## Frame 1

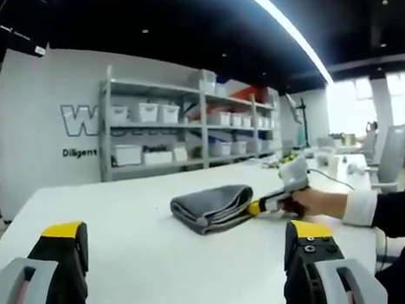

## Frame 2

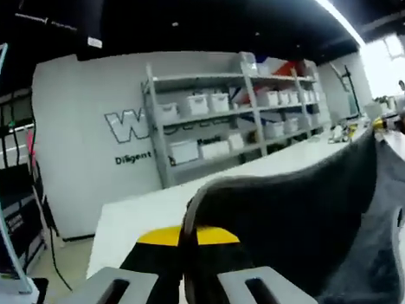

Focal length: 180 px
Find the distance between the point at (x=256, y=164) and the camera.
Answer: 1.11 metres
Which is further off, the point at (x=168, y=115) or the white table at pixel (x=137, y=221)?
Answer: the point at (x=168, y=115)
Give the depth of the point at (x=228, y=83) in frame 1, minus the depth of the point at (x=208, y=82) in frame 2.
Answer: 1.90 metres
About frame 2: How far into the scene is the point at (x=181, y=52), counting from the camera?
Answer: 2.89 metres
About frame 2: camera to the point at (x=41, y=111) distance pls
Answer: 1.72 metres
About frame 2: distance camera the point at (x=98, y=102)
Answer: 2.22 metres
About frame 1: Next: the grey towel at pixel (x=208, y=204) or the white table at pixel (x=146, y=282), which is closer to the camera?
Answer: the white table
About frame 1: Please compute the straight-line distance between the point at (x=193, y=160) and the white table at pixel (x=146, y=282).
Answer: 2.70 metres
